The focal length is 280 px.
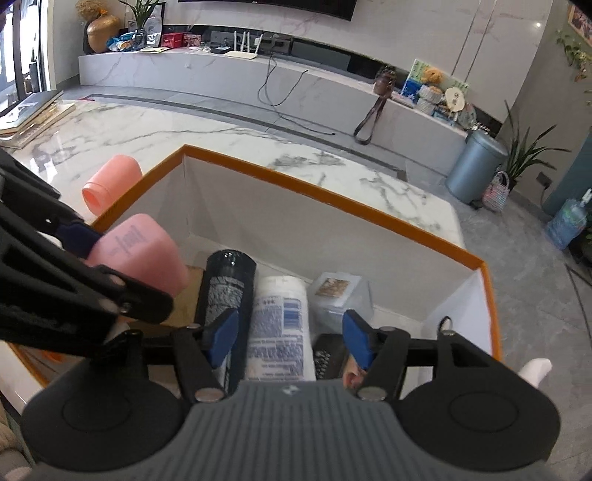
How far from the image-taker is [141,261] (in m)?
0.12

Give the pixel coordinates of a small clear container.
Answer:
[340,292]

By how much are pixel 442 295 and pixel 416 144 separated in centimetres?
151.6

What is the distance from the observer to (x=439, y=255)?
0.22 meters

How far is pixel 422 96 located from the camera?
135.7 cm

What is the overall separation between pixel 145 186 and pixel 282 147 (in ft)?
1.09

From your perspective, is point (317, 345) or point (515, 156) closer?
point (317, 345)

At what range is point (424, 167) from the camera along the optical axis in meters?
1.53

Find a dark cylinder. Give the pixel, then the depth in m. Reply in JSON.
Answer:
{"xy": [226, 296], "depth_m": 0.198}

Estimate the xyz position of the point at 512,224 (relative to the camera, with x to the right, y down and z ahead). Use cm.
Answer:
(145.5, -16.7, 140.2)

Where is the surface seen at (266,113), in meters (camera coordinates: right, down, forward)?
(-0.152, -0.832, 1.546)

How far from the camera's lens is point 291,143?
498mm

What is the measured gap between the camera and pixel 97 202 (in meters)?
0.27

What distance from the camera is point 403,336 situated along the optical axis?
8.9cm

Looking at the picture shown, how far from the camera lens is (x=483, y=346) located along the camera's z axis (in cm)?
16.5

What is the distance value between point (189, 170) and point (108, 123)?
41.6 centimetres

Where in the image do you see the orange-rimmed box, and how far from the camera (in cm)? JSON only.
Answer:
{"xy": [333, 200], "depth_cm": 21.7}

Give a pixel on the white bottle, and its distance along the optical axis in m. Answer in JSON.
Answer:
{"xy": [280, 326], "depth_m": 0.196}

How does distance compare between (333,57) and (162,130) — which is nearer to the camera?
(162,130)

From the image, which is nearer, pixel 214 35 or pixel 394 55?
pixel 394 55

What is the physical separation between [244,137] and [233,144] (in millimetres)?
37
